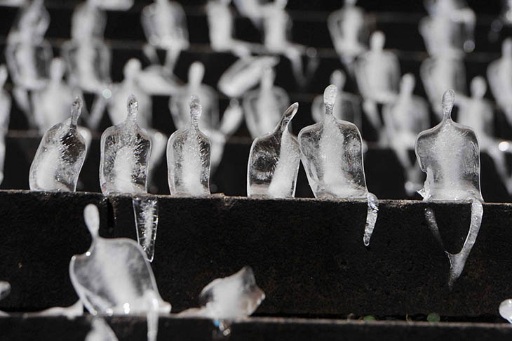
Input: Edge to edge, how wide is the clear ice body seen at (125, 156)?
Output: I'd put it at 5.3 cm.
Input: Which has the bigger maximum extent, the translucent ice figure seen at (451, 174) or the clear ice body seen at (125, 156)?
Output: The translucent ice figure comes out bigger.
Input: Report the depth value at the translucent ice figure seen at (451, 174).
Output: The depth is 118.8 cm.
